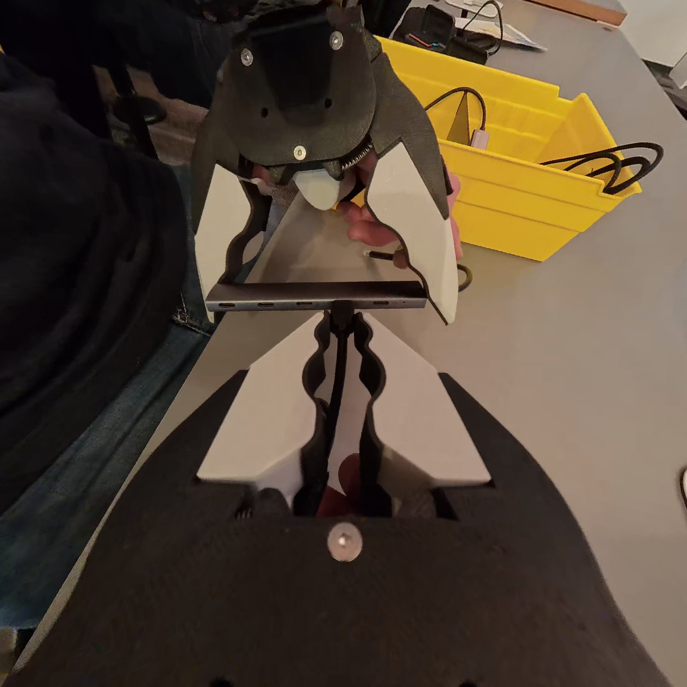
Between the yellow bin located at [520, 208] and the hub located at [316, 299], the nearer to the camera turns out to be the hub.
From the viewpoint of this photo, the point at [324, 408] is 21.9 cm away.
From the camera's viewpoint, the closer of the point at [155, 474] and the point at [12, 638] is the point at [155, 474].
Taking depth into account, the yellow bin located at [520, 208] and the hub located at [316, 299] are 26.0 cm apart.
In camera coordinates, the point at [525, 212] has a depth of 29.4 cm.
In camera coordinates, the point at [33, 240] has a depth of 18.3 cm.
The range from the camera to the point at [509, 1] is 105.0 cm.
